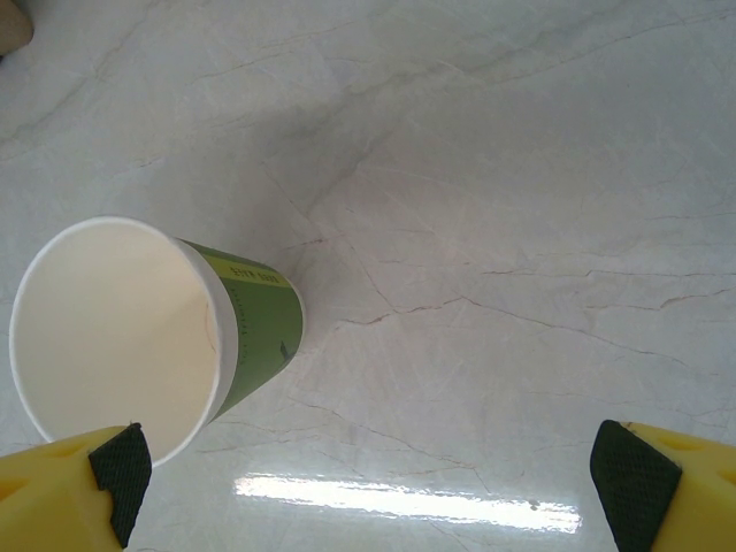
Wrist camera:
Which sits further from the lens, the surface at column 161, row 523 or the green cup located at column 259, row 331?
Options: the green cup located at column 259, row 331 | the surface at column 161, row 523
the surface at column 161, row 523
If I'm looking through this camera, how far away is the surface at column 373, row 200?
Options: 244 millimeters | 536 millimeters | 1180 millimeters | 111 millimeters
244 millimeters
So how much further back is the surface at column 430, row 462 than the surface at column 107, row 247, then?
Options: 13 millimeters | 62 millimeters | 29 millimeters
62 millimeters
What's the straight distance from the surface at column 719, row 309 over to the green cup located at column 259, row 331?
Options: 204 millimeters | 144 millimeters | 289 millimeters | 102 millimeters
204 millimeters
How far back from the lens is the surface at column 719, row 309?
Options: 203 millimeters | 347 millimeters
203 millimeters
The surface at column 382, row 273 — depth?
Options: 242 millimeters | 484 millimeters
242 millimeters
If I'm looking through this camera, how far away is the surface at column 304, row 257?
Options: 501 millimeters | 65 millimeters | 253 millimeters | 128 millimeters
253 millimeters
